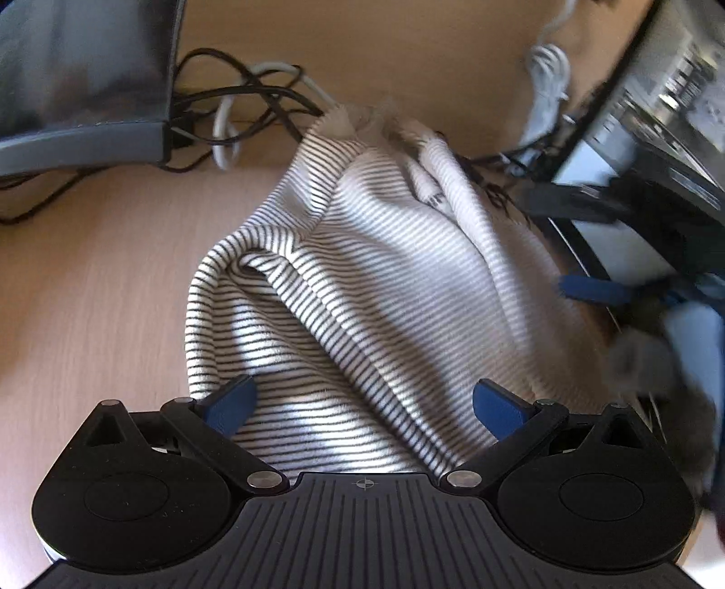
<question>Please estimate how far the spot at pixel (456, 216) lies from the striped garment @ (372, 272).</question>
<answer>66 millimetres</answer>
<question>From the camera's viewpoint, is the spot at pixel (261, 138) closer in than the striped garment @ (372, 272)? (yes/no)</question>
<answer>No</answer>
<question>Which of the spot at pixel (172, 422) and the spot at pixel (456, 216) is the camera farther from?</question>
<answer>The spot at pixel (456, 216)</answer>
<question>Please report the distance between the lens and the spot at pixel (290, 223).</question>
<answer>188 millimetres</answer>
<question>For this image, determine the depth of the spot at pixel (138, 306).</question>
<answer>167 millimetres</answer>
